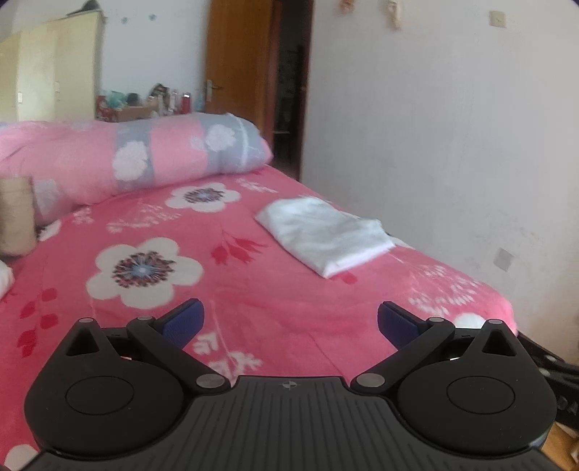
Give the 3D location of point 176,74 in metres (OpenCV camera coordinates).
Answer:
(-1.061, -1.516, 2.022)

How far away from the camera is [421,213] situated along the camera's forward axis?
1330 millimetres

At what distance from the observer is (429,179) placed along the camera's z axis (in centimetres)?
123.6

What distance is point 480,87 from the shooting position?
2.780ft

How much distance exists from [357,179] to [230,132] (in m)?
1.03

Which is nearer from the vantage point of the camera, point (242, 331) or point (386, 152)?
point (242, 331)

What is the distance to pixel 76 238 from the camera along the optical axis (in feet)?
1.79

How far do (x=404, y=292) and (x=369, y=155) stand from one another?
4.218 ft

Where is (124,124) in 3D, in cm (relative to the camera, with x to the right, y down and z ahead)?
(-58.0, -39.3, 75.5)

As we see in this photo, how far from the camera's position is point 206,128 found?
861mm

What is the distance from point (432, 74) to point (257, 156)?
3.209 feet

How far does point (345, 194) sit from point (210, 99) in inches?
54.71

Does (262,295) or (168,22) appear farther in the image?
(168,22)

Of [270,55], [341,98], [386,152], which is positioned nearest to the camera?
[386,152]

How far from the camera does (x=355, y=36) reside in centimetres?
135.7

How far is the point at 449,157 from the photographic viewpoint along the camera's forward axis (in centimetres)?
110.8

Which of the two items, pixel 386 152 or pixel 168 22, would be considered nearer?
pixel 386 152

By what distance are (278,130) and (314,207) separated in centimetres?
266.5

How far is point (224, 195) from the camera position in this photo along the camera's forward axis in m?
0.84

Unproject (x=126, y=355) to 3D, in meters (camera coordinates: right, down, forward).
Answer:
(-0.063, 0.045, 0.082)

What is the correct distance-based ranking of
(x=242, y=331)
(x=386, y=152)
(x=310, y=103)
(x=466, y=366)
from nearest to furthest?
(x=466, y=366)
(x=242, y=331)
(x=386, y=152)
(x=310, y=103)

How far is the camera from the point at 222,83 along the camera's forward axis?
6.740ft

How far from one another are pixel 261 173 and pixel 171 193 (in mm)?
387
